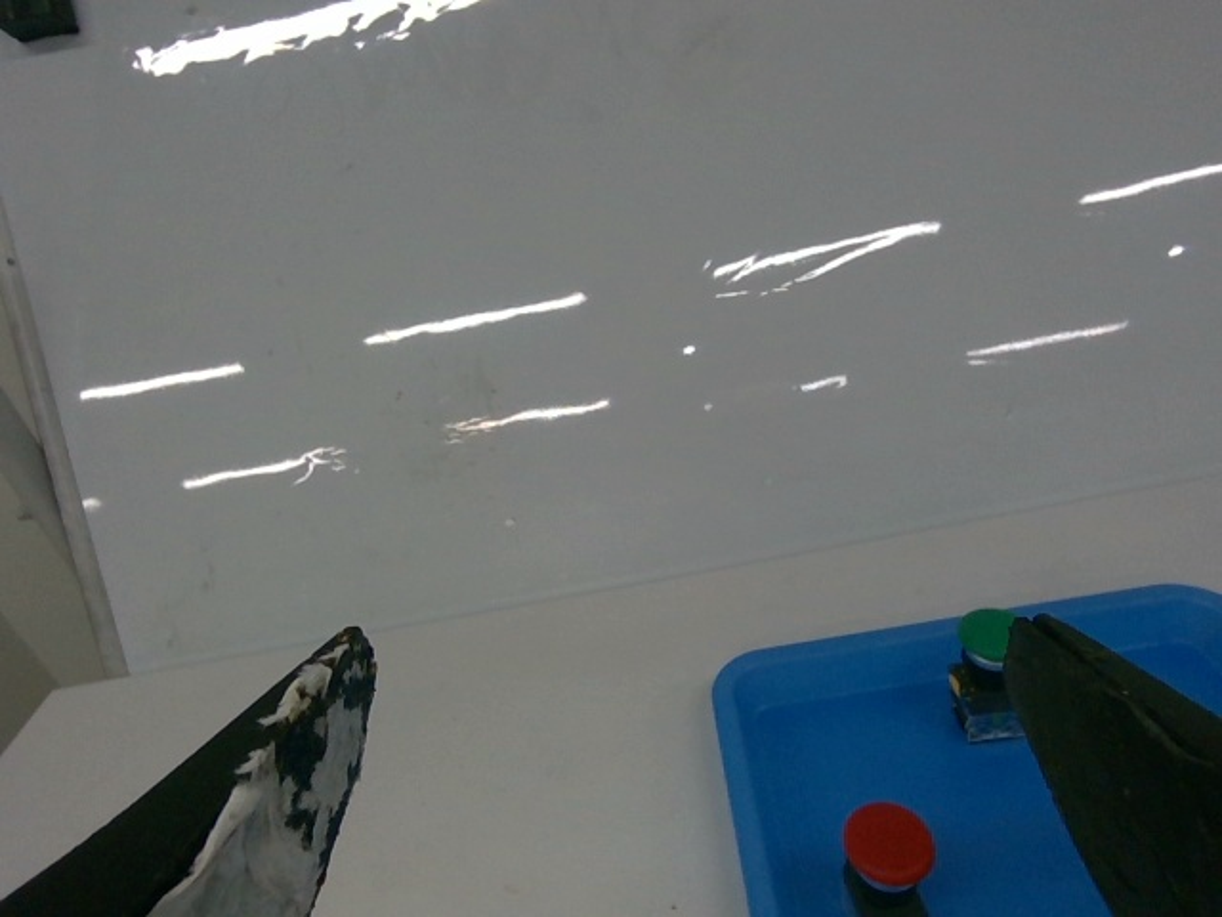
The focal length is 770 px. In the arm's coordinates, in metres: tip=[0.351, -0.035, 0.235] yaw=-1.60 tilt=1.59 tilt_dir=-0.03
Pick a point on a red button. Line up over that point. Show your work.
Red button: pixel (888, 841)
Where the gripper would land: below the picture
Error right in the picture ≈ 0.064 m
Error up in the picture ≈ 0.133 m
Picture right, in the arm's axes = (cos(yaw), sin(yaw)) = (cos(-1.60), sin(-1.60)) = (-0.029, -1.000)
Picture up, in the arm's axes = (-sin(yaw), cos(yaw)) = (1.000, -0.029)
Move = error right × picture right + error up × picture up = 0.064 × (-0.029, -1.000) + 0.133 × (1.000, -0.029) = (0.131, -0.068) m
Goal = tip + move = (0.351, -0.035) + (0.131, -0.068) = (0.482, -0.103) m
Distance to move = √(0.131² + (-0.068)²) = 0.148 m
Lined up already (within 0.02 m)? 0.148 ≥ 0.02, so no
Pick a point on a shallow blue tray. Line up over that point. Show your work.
Shallow blue tray: pixel (837, 725)
Where the gripper would land: below the picture
Error right in the picture ≈ 0.069 m
Error up in the picture ≈ 0.261 m
Picture right, in the arm's axes = (cos(yaw), sin(yaw)) = (cos(-1.60), sin(-1.60)) = (-0.029, -1.000)
Picture up, in the arm's axes = (-sin(yaw), cos(yaw)) = (1.000, -0.029)
Move = error right × picture right + error up × picture up = 0.069 × (-0.029, -1.000) + 0.261 × (1.000, -0.029) = (0.259, -0.077) m
Goal = tip + move = (0.351, -0.035) + (0.259, -0.077) = (0.610, -0.112) m
Distance to move = √(0.259² + (-0.077)²) = 0.270 m
Lined up already (within 0.02 m)? 0.270 ≥ 0.02, so no
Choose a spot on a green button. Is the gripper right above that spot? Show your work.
Green button: pixel (982, 629)
Where the gripper would land: below the picture
Error right in the picture ≈ 0.150 m
Error up in the picture ≈ 0.249 m
Picture right, in the arm's axes = (cos(yaw), sin(yaw)) = (cos(-1.60), sin(-1.60)) = (-0.029, -1.000)
Picture up, in the arm's axes = (-sin(yaw), cos(yaw)) = (1.000, -0.029)
Move = error right × picture right + error up × picture up = 0.150 × (-0.029, -1.000) + 0.249 × (1.000, -0.029) = (0.245, -0.157) m
Goal = tip + move = (0.351, -0.035) + (0.245, -0.157) = (0.596, -0.192) m
Distance to move = √(0.245² + (-0.157)²) = 0.291 m
Lined up (within 0.02 m)? 0.291 ≥ 0.02, so no
